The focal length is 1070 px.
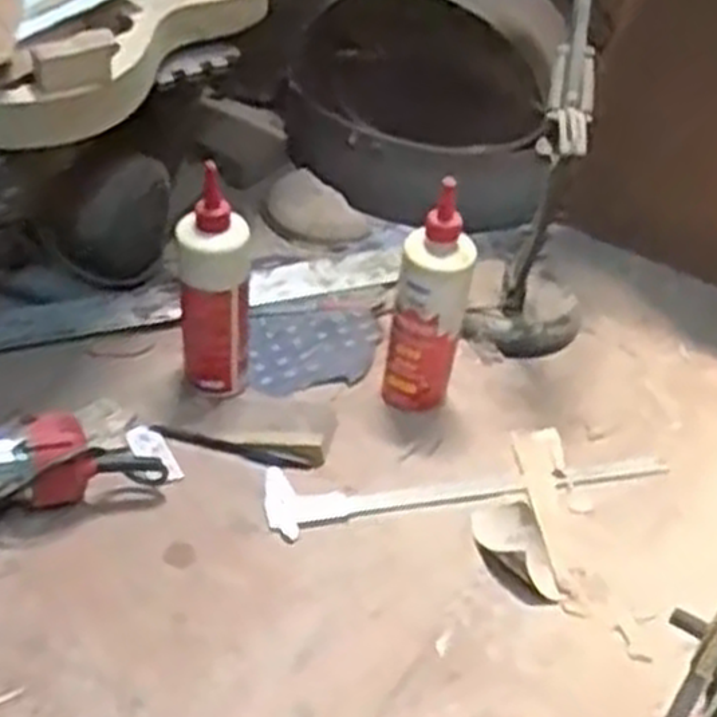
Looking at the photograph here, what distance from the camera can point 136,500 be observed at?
934 millimetres

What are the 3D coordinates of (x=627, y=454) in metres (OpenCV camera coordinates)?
(0.264, 0.096, 1.067)

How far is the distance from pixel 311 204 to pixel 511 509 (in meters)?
0.477

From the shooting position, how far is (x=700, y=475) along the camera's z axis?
3.490ft

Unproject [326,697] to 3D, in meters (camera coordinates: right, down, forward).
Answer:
(-0.026, 0.273, 0.842)

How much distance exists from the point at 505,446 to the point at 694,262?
0.439 meters

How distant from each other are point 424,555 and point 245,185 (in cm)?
58.2

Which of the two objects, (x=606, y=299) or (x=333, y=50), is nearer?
(x=606, y=299)

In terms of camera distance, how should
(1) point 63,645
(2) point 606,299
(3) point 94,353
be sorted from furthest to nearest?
(2) point 606,299, (3) point 94,353, (1) point 63,645

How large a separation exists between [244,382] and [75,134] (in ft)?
0.990

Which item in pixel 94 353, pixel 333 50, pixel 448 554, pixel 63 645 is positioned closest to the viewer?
pixel 63 645

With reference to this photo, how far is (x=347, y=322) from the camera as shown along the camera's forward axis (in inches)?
45.13

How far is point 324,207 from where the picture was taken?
1283 mm

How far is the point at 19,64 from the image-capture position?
82.6 cm

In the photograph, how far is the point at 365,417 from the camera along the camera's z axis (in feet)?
3.443

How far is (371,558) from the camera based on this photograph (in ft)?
3.043

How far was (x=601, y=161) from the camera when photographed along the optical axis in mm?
1271

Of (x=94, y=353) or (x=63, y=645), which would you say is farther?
(x=94, y=353)

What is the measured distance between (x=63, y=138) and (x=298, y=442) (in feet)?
1.127

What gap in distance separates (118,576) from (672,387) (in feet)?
1.977

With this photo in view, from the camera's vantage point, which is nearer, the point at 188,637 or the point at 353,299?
the point at 188,637

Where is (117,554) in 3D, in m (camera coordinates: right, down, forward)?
(-0.207, 0.168, 0.897)

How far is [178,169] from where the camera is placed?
127.3cm
